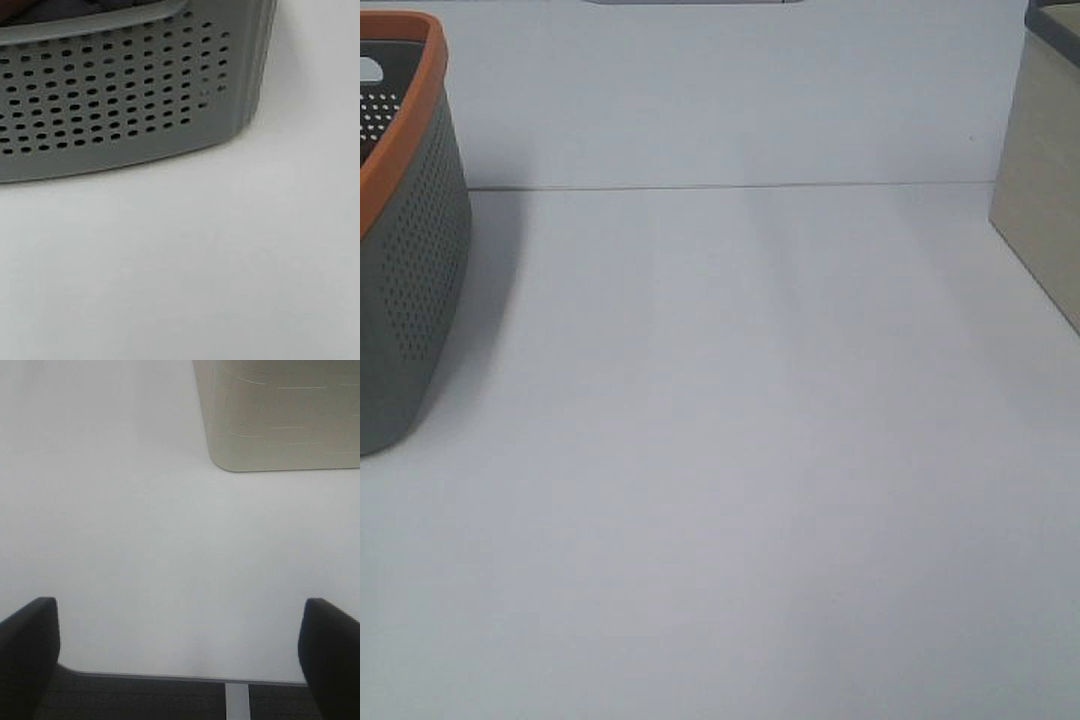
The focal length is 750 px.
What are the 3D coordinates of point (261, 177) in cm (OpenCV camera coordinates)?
(4.8, -0.2, 45.1)

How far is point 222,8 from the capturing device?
1.197 ft

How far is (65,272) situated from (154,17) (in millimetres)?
150

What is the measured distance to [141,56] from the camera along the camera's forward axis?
0.373 metres

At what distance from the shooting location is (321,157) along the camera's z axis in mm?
461

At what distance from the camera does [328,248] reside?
423 mm

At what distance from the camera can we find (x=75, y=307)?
0.398m

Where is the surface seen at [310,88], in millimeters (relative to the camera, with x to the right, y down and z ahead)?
(84, -59, 495)

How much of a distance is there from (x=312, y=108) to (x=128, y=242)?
0.498ft

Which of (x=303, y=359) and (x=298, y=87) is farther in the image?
(x=298, y=87)

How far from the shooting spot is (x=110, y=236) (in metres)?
0.425

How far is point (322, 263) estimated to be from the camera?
16.40 inches

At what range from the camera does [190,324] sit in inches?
15.50

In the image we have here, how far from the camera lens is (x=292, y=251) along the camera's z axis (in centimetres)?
42.1

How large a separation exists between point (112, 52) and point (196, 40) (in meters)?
0.043

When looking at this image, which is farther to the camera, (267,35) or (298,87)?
(298,87)

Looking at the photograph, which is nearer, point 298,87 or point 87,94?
point 87,94

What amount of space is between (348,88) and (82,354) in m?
0.243

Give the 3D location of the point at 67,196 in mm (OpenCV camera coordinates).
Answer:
(-66, 10, 440)

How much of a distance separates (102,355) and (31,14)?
177 millimetres

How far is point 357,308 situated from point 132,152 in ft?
0.481
